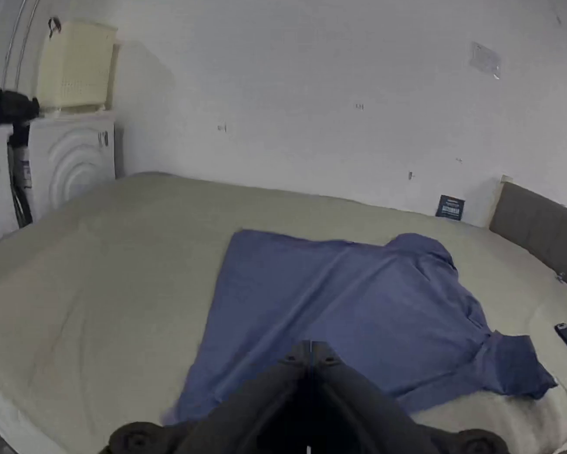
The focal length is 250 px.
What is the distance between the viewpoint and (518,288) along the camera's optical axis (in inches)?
20.19

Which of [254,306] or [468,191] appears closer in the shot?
[254,306]

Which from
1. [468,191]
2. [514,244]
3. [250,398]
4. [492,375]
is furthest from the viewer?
[468,191]

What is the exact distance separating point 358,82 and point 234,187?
767 mm

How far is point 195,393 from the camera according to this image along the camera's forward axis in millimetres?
242

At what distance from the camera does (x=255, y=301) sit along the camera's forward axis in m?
0.410

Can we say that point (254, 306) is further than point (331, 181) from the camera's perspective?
No

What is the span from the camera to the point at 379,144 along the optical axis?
3.651 feet

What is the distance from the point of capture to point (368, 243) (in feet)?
2.293

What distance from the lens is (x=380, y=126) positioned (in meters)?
1.078

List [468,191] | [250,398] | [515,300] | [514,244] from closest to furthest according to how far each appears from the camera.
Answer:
[250,398], [515,300], [514,244], [468,191]

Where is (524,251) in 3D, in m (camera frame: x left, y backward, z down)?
(-1.124, -0.780, 0.097)

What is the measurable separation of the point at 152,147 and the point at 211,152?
36.4 cm

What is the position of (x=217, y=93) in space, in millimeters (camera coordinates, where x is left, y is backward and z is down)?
(340, -1091, -657)

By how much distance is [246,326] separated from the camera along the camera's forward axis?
35.1 centimetres

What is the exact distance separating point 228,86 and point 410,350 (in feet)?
4.113

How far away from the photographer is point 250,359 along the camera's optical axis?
29.6 cm

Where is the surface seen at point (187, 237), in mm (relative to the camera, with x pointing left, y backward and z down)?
(241, -593, 23)

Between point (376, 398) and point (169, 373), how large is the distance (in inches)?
11.87

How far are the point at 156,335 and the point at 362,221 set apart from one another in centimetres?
76.9

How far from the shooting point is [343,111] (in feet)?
3.523

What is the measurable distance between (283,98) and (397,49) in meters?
0.620
